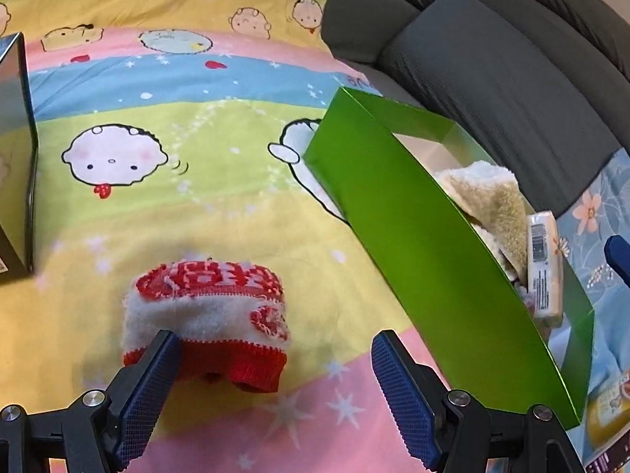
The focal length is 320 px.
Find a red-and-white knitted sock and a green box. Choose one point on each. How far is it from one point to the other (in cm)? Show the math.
Red-and-white knitted sock: at (209, 310), depth: about 11.5 cm
Green box: at (440, 254), depth: about 16.5 cm
Gap in the image plane: about 12.1 cm
Depth gap = 16.5 - 11.5 = 5.0 cm
Straight-line distance = sqrt(gap in the image plane^2 + depth gap^2) = sqrt(12.1^2 + 5.0^2) = 13.1 cm
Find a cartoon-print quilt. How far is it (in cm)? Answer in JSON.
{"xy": [188, 187], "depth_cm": 20.0}
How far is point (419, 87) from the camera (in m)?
0.597
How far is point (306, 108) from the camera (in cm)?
32.3
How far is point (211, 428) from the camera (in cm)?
12.2
